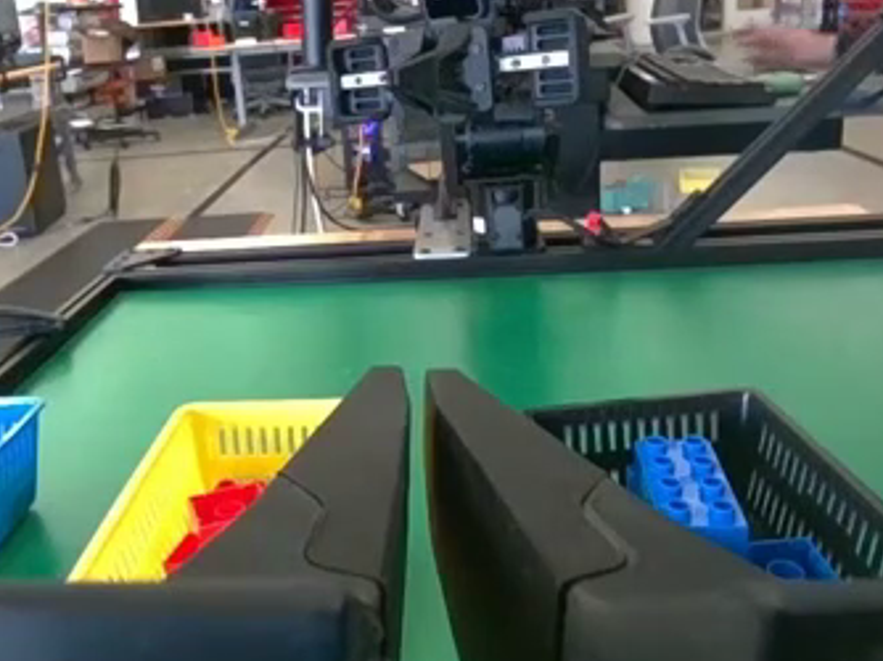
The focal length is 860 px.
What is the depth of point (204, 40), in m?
4.235
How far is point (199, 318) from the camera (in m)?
0.593
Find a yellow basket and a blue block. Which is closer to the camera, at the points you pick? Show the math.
Yellow basket: at (233, 440), depth ≈ 41.8 cm
Blue block: at (680, 479), depth ≈ 34.2 cm
Comparison: 34.2 < 41.8
Closer to the camera: blue block
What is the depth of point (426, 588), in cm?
34.0
